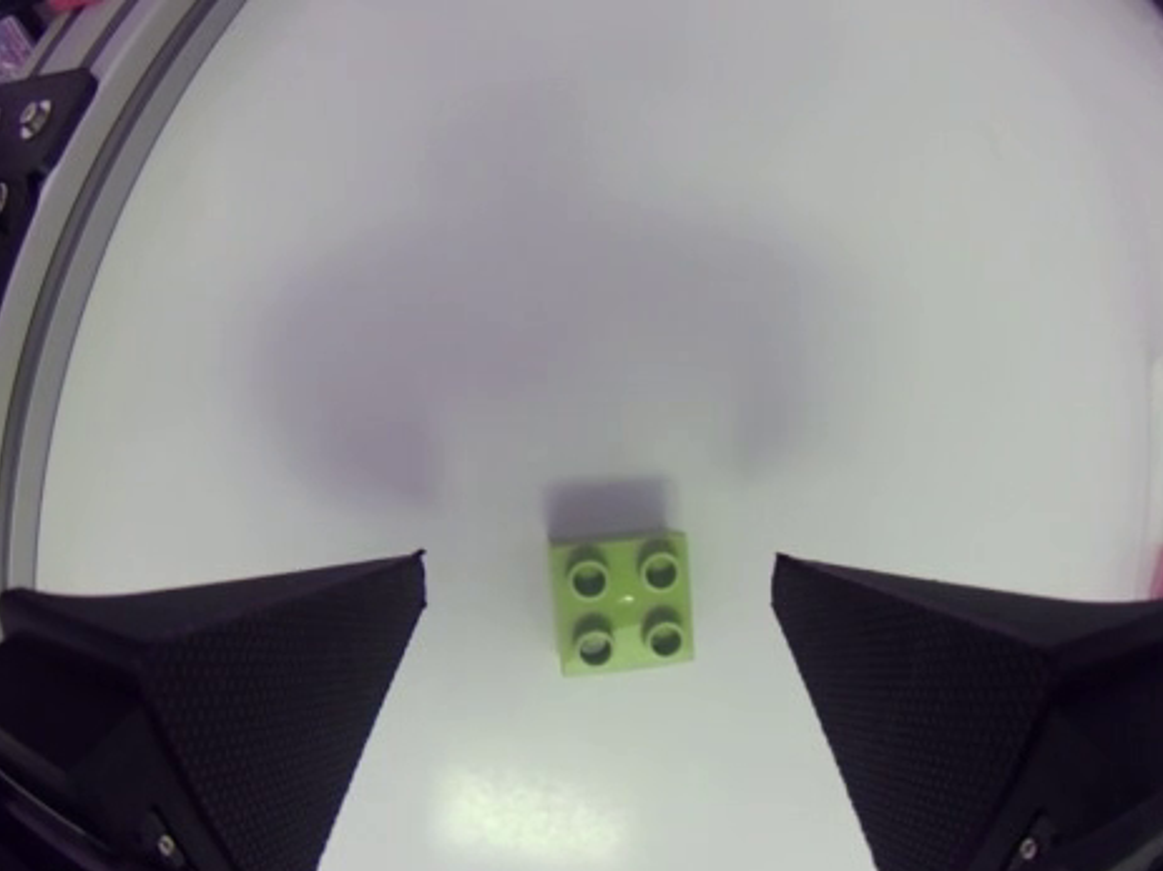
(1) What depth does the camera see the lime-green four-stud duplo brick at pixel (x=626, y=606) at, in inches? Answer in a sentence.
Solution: The lime-green four-stud duplo brick at pixel (x=626, y=606) has a depth from the camera of 5.0 inches.
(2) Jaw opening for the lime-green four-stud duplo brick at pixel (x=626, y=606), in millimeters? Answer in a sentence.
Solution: The width across the lime-green four-stud duplo brick at pixel (x=626, y=606) works out to 31 millimeters.
